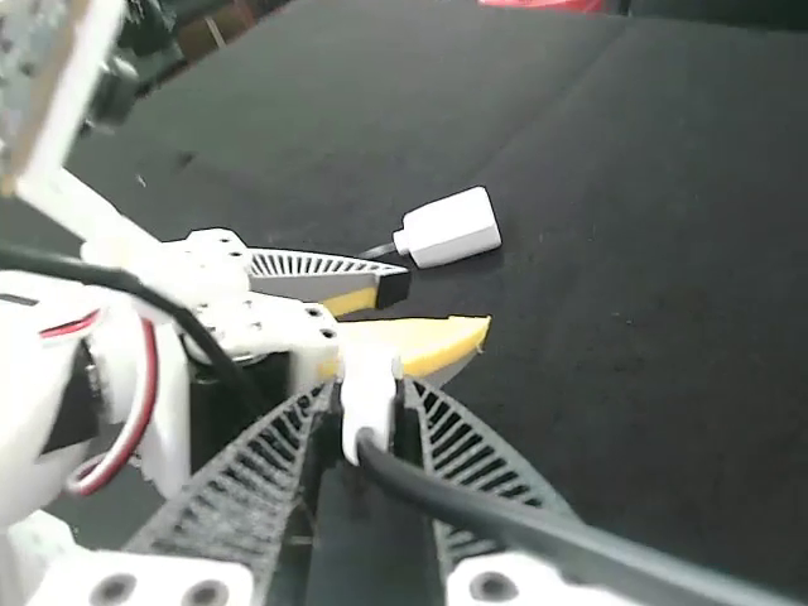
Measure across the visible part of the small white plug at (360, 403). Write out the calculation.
Real size ≈ 1.1 cm
Endpoints: (341, 403), (394, 405)
Apparent size = √((394 − 341)² + (405 − 403)²) = 53 px
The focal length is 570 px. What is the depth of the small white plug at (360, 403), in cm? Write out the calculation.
Depth = focal length × real size ÷ apparent size = 570 × 1.1 ÷ 53 = 11.8 cm
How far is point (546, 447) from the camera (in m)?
0.226
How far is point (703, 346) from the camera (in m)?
0.232
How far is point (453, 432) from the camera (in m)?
0.104
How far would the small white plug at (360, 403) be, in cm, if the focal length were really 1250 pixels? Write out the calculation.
Depth = focal length × real size ÷ apparent size = 1250 × 1.1 ÷ 53 = 25.9 cm
